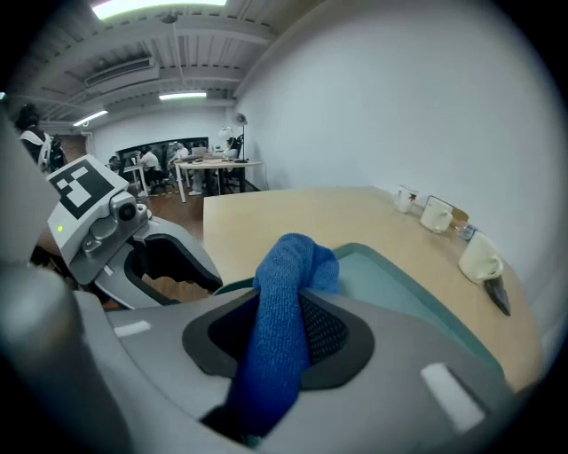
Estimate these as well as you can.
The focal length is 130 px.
Input: Where along the depth axis is the point at <384, 289>, counting from the camera?
A. 67 millimetres
B. 32 millimetres
C. 140 millimetres
Output: C. 140 millimetres
Input: Where along the depth axis is the point at <222, 131>, counting from the camera?
A. 289 millimetres
B. 134 millimetres
C. 1333 millimetres
D. 621 millimetres
Output: C. 1333 millimetres
Input: Where along the depth axis is the point at <270, 217>, counting from the camera?
A. 173 millimetres
B. 285 millimetres
Output: B. 285 millimetres
